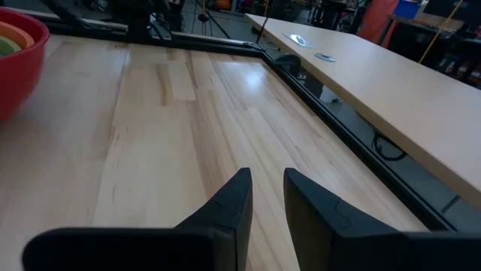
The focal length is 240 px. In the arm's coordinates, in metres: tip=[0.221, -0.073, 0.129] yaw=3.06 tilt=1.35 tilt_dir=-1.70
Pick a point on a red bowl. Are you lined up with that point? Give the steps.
Red bowl: at (20, 64)
Going straight down, the gripper lands: below the image
Error right in the image ≈ -0.232 m
Error up in the image ≈ 0.164 m
Image right, in the arm's axes = (cos(yaw), sin(yaw)) = (cos(3.06), sin(3.06)) = (-0.997, 0.082)
Image up, in the arm's axes = (-sin(yaw), cos(yaw)) = (-0.082, -0.997)
Move = error right × image right + error up × image up = -0.232 × (-0.997, 0.082) + 0.164 × (-0.082, -0.997) = (0.218, -0.183) m
Target = tip + move = (0.221, -0.073) + (0.218, -0.183) = (0.439, -0.256) m
Distance to move = √(0.218² + (-0.183)²) = 0.285 m
Lined up (within 0.02 m)? 0.285 ≥ 0.02, so no
